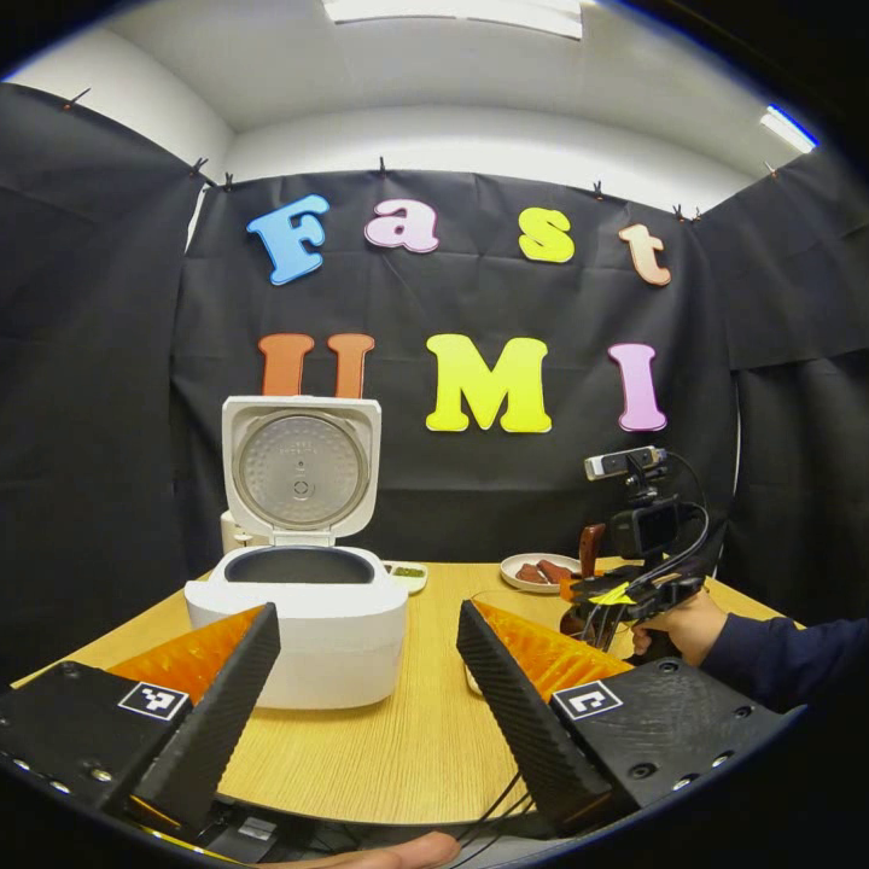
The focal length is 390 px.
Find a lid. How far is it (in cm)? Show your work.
Location: (299, 438)
Opposite edges: (223, 470), (377, 470)
Apparent size = 377 - 223 = 154 px
Real size ~ 22.1 cm
Depth = focal length * real size / apparent size = 390 * 22.1 / 154 = 56.0 cm
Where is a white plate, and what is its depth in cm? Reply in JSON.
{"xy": [513, 563], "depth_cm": 77.2}
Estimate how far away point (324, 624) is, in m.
0.285
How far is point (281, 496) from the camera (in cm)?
54.7
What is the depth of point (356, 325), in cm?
98.3
